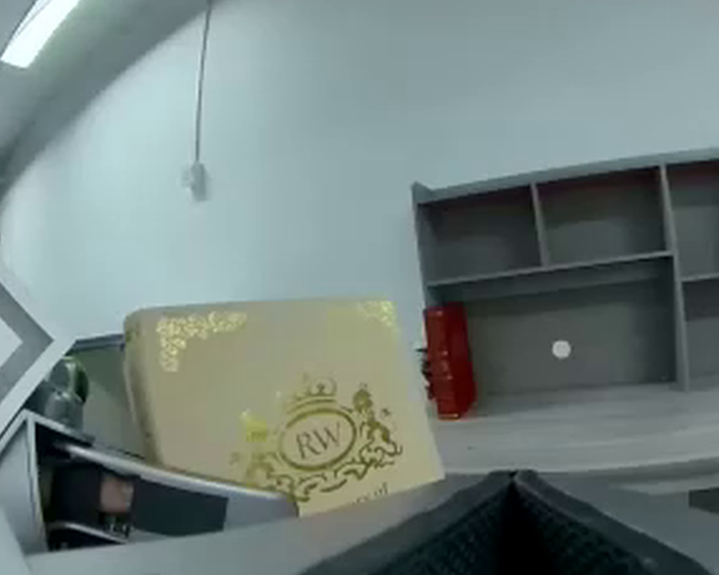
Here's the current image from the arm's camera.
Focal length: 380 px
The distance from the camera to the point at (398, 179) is 41.1 in.
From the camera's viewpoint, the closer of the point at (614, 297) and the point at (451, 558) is the point at (451, 558).
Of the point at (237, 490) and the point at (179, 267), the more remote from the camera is the point at (179, 267).
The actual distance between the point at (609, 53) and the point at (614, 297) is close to 25.8 in.
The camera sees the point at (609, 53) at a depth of 28.8 in.
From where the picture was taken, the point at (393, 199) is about 41.5 in away.
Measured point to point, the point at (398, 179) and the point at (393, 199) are 2.3 in apart.
